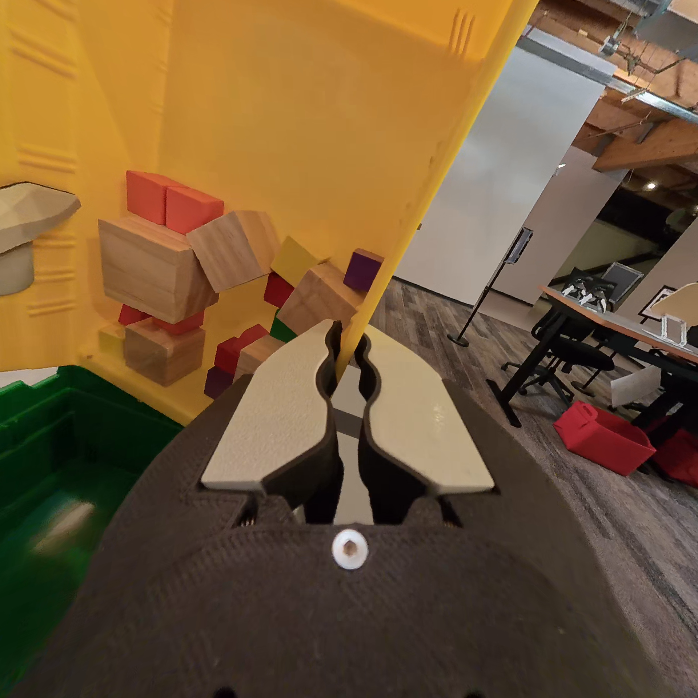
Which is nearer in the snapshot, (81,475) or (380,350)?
(380,350)

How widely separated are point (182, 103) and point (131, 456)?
11.32 inches

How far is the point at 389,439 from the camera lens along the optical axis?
0.240 ft

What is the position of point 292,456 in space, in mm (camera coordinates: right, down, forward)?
(-13, 25, 68)

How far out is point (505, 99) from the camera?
349.0cm

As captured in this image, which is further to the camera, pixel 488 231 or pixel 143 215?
pixel 488 231

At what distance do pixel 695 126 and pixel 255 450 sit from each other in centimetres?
687.8

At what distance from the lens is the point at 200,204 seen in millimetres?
182

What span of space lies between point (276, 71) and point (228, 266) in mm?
113

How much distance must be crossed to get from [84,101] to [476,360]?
3037 mm

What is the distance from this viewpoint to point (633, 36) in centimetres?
260.6

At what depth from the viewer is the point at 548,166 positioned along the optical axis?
375.7 centimetres

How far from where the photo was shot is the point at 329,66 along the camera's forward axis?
0.159 m

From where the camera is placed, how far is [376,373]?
0.314 feet

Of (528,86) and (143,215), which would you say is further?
(528,86)

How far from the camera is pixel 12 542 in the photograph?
0.216 metres

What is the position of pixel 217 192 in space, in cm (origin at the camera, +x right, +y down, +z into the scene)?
(-8.8, -10.4, 19.5)

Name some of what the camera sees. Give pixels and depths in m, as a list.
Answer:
- red bin [604,442]: 1.898 m
- green box [56,434]: 0.250 m
- blurred pale cube [64,525]: 0.235 m
